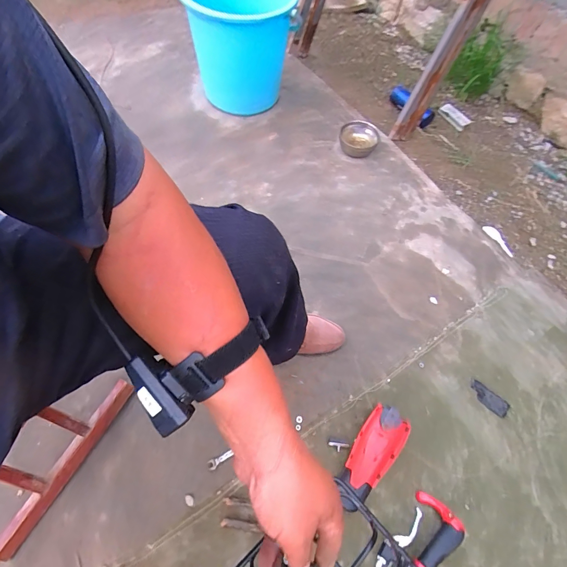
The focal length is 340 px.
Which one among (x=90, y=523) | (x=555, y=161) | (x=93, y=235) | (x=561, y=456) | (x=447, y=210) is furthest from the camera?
(x=555, y=161)

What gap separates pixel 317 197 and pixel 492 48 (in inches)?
30.68

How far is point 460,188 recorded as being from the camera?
3.341 ft

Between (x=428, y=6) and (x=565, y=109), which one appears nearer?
(x=565, y=109)

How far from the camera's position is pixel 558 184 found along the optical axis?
1031 mm

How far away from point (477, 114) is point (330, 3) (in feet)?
2.806

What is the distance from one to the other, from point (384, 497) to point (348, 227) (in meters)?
0.643

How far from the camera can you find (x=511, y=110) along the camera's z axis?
3.748 feet

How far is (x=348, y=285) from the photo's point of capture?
85.9 centimetres

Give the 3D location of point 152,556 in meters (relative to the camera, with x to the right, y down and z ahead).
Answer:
(-0.223, 0.466, 0.573)

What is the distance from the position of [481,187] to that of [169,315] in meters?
1.078

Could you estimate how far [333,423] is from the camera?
0.703 metres

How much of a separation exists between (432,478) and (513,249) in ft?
2.131

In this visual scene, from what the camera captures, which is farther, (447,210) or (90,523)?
(447,210)

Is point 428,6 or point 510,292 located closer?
point 510,292

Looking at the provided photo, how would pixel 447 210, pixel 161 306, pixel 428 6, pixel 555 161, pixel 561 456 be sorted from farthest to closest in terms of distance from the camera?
pixel 428 6 → pixel 555 161 → pixel 447 210 → pixel 561 456 → pixel 161 306

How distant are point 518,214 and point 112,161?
1.104m

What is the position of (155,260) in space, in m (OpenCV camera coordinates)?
(-0.090, -0.016, 0.237)

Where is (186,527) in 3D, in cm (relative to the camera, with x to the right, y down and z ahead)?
(-17.2, 43.2, 59.5)

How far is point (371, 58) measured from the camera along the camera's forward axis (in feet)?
4.450

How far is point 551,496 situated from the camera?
2.150ft

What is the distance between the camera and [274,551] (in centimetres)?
31.3

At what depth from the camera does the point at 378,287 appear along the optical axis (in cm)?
85.2
